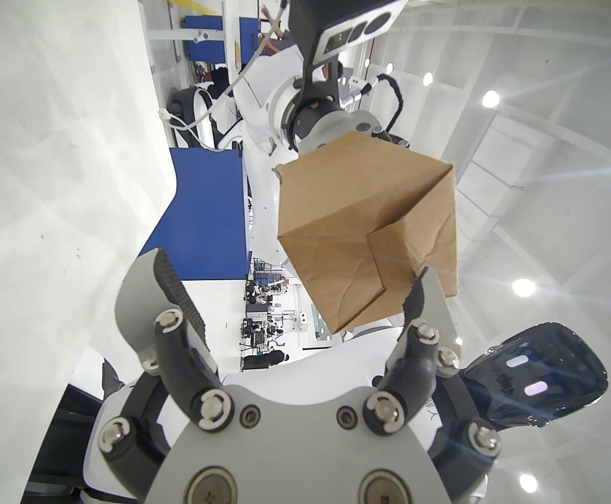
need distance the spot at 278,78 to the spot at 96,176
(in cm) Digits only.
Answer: 27.9
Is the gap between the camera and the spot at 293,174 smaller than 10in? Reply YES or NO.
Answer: YES
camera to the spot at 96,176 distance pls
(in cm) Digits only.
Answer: 30.2
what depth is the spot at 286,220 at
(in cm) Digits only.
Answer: 12.2
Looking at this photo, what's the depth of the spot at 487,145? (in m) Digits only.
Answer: 4.238
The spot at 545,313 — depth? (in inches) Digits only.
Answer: 146.2
